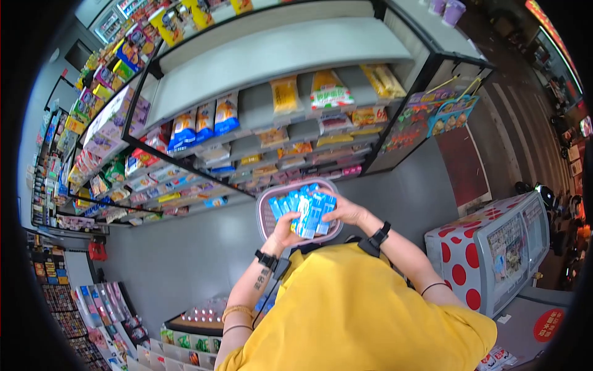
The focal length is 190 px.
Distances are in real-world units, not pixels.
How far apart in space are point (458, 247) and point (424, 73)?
1.195 meters

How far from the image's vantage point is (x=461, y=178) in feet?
6.519

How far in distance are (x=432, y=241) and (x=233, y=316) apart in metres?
1.562

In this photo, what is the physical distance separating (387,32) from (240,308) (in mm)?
960

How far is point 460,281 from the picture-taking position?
0.888m

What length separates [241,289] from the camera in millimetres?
442

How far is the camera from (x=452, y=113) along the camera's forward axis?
0.568 metres

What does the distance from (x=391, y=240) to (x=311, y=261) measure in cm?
22.5

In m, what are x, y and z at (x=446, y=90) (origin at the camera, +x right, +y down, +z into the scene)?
(0.454, -0.301, 0.448)

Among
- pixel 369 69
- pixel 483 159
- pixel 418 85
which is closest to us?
pixel 418 85

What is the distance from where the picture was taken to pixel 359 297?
0.861ft

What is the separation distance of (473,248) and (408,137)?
0.853 meters

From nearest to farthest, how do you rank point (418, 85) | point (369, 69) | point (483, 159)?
1. point (418, 85)
2. point (369, 69)
3. point (483, 159)

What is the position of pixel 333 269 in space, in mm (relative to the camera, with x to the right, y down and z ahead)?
(52, 181, 362)

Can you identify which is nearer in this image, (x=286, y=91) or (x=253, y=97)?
(x=286, y=91)

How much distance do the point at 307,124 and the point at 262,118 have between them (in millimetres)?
213

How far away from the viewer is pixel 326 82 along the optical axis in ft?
1.991

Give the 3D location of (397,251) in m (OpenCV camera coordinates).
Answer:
(0.238, 0.187, 0.442)

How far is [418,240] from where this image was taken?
5.571 ft

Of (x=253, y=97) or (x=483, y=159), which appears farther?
(x=483, y=159)

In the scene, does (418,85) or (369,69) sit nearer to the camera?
(418,85)

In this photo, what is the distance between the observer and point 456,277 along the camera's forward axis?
3.134 feet

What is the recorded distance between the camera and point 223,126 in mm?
577
